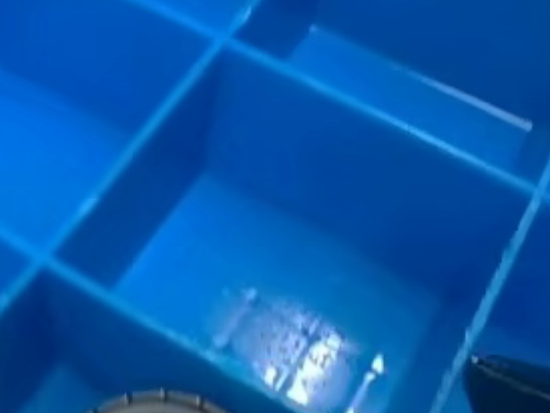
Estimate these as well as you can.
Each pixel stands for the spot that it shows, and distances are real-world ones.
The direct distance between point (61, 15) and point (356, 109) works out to 6.0 cm.
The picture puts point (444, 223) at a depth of 14.3 cm.
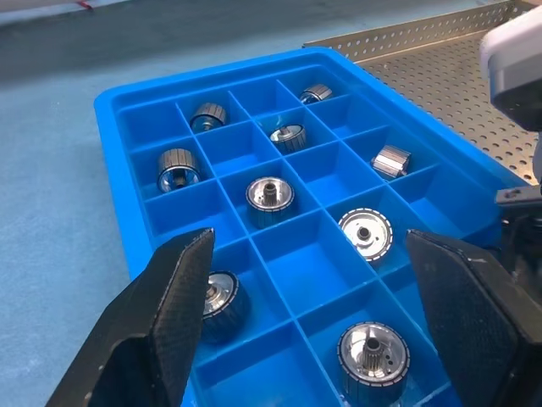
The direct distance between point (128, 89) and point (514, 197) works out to 29.0 cm.
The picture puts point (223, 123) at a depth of 30.1 cm.
